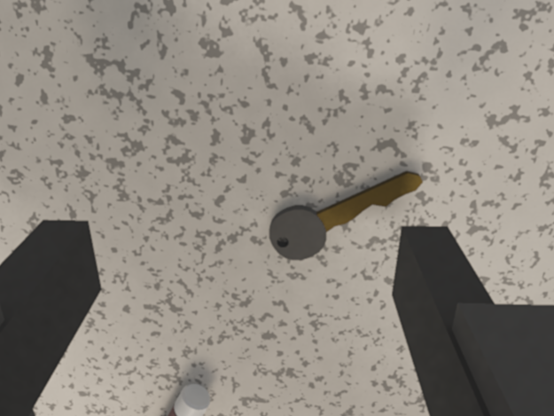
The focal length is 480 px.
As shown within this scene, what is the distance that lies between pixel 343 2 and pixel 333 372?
0.436 feet

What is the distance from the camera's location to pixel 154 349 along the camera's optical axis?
0.19 m

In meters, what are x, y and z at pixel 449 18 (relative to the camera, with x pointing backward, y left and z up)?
(-0.131, -0.047, 0.052)

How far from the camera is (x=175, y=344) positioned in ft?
0.60

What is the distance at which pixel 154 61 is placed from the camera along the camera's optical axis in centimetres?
13.9

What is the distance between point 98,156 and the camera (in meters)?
0.15

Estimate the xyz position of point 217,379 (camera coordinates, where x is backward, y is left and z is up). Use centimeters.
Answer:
(-19.1, 2.4, -6.8)

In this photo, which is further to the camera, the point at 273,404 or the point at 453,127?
the point at 273,404

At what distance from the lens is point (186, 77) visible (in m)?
0.14

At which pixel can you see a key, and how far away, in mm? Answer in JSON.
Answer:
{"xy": [316, 224], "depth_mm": 155}

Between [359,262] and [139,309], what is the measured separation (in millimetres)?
83

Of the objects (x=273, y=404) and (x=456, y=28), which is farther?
(x=273, y=404)

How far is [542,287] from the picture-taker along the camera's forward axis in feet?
0.54

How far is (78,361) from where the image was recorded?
0.19 meters

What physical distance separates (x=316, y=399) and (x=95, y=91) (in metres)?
0.14

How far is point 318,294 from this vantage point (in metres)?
0.17

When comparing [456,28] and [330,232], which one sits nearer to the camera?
[456,28]

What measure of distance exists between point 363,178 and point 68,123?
0.308 feet
